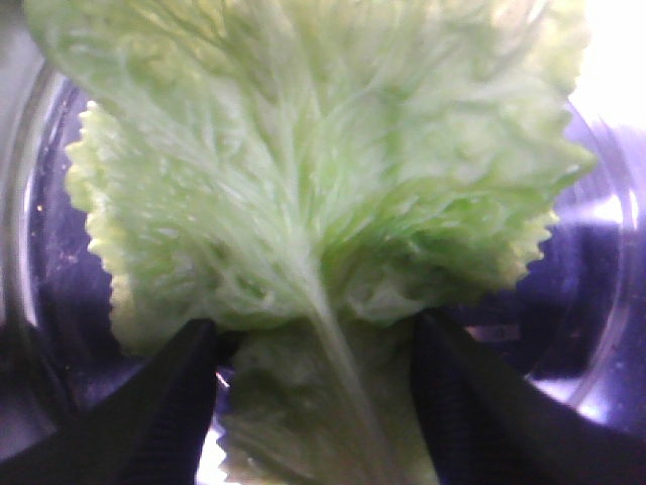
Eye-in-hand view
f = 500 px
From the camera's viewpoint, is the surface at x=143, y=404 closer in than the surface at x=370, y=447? Yes.
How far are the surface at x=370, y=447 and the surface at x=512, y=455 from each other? Approximately 1.9 inches.
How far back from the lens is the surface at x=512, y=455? Approximately 2.6 inches.
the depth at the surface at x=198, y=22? Approximately 3.7 inches.
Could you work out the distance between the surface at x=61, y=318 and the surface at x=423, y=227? Approximately 3.5 inches.
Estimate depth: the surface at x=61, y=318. Approximately 4.8 inches.
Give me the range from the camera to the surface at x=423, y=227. Approximately 4.2 inches.
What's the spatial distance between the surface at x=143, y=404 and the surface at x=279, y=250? Approximately 1.6 inches.
